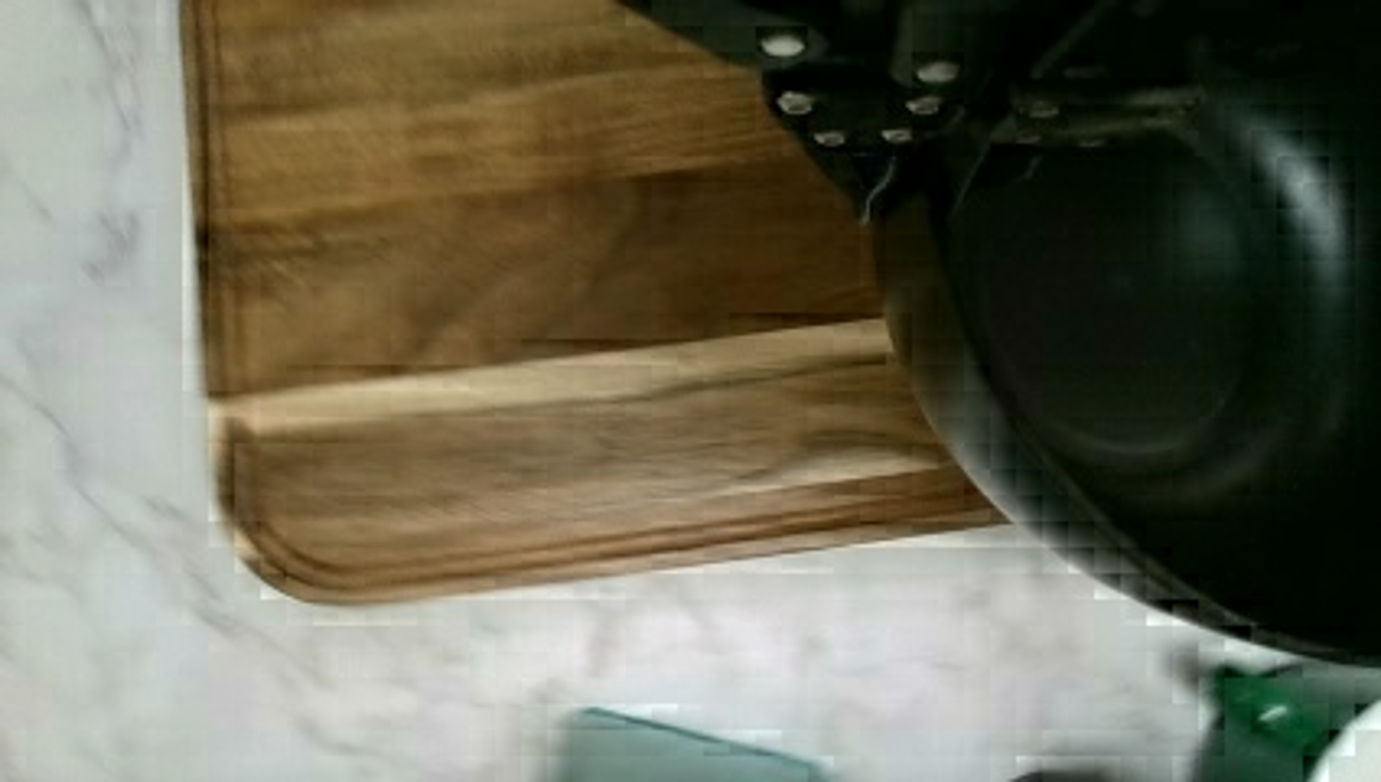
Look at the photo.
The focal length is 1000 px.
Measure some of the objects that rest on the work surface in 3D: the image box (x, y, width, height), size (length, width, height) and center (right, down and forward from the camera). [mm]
- green object: [1212, 665, 123, 94], [31, 19, 74], [202, 113, 373] mm

